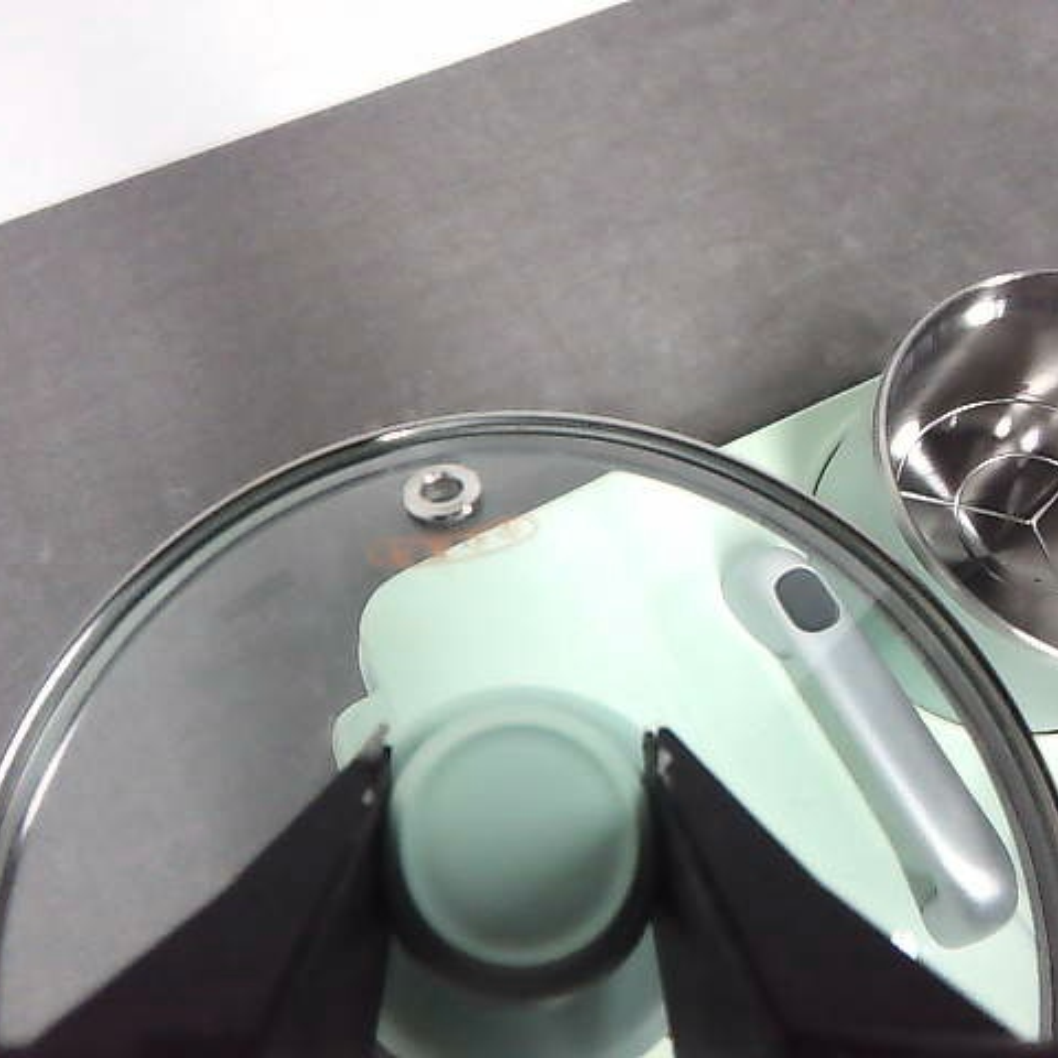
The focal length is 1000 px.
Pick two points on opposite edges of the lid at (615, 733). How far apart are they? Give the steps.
Real span ≈ 15.0 cm
Endpoints: (13, 739), (1022, 729)
Span in the image = √((1022 − 13)² + (739 − 729)²) = 1009 px
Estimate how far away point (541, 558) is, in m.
0.378
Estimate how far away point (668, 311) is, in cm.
53.6
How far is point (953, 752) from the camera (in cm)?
35.7
